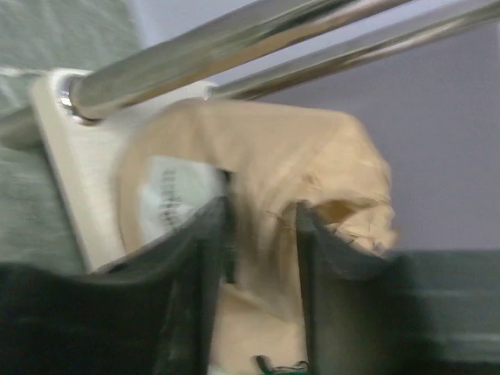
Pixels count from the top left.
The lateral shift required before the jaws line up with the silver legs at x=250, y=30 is 0.8 cm left.
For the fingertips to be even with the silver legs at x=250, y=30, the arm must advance 6.0 cm.
